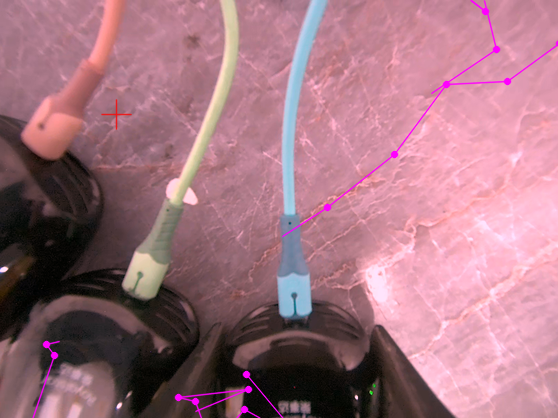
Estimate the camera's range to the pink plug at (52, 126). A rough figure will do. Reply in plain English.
It's 8 centimetres away.
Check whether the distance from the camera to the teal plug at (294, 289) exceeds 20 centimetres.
Nope.
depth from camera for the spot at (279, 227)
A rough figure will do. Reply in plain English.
I'd say 9 centimetres.
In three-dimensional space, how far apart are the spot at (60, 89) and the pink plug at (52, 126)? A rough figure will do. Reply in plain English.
approx 2 centimetres
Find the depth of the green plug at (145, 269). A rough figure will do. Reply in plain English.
It's about 8 centimetres away.
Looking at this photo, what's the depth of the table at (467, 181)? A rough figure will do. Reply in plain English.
8 centimetres or so.
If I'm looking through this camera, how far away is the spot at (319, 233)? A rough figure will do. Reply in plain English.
Roughly 9 centimetres from the viewpoint.
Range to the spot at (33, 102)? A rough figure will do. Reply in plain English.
About 9 centimetres from the camera.
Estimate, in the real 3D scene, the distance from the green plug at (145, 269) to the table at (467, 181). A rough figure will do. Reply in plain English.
About 12 centimetres, straight-line.
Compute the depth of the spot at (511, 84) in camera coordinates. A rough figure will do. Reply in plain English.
8 centimetres from the camera.
